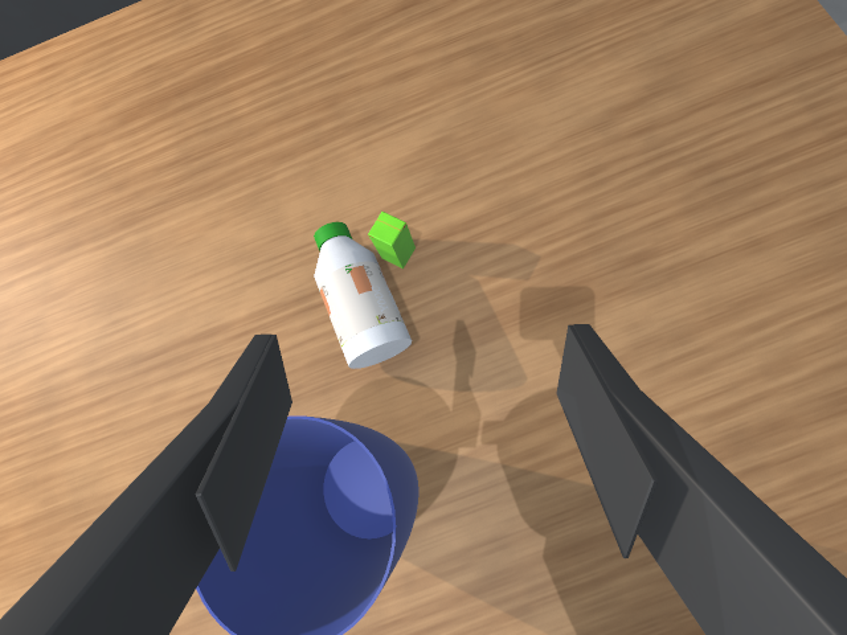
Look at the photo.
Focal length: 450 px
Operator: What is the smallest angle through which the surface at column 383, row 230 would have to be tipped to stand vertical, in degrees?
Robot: 89
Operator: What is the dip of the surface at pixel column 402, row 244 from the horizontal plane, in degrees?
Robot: 90
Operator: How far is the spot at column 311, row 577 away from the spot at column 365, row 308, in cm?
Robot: 17.8
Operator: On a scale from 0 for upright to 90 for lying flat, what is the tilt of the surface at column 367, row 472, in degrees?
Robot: 90
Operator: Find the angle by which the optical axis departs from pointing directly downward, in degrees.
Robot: 16
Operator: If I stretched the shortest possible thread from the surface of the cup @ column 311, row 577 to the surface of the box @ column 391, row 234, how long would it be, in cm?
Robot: 13.7
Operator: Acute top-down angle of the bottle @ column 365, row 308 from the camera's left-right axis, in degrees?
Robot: 67
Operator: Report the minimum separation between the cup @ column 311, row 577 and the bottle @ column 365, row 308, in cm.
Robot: 4.9
